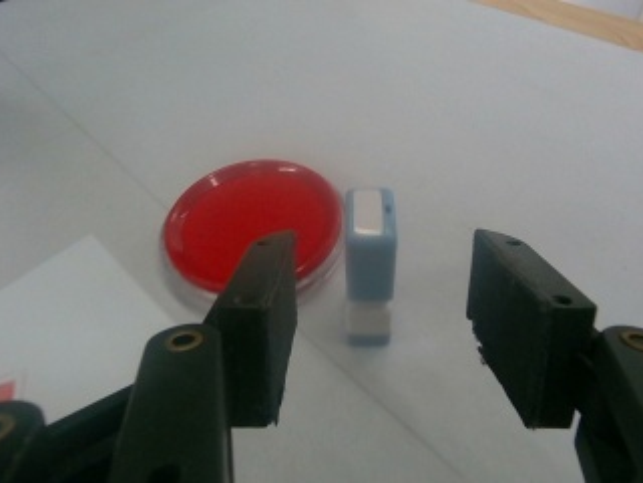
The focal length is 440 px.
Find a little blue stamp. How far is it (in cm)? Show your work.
Position in the image: (370, 264)
Edges: (346, 266), (394, 266)
Apparent size = 394 − 346 = 48 px
True size ≈ 1.5 cm
Distance = focal length × true size ÷ apparent size = 440 × 1.5 ÷ 48 = 13.8 cm
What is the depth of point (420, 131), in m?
0.246
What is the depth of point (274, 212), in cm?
19.2
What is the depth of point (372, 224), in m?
0.127
